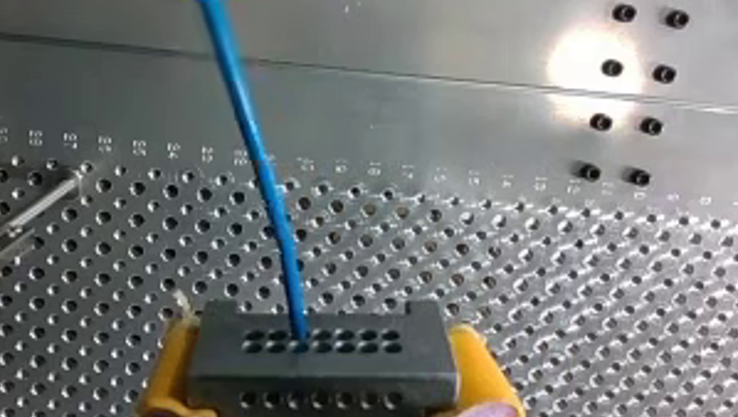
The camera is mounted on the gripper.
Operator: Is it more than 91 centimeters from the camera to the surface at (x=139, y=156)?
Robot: No.
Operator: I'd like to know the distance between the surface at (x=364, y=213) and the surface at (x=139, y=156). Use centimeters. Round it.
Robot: The distance of the surface at (x=364, y=213) from the surface at (x=139, y=156) is about 14 centimeters.
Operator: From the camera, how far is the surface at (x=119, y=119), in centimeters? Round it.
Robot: Looking through the camera, the surface at (x=119, y=119) is about 43 centimeters away.
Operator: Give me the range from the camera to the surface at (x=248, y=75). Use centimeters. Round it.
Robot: Judging by eye, the surface at (x=248, y=75) is 43 centimeters from the camera.
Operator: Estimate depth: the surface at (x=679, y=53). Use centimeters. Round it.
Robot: The estimated depth of the surface at (x=679, y=53) from the camera is 44 centimeters.
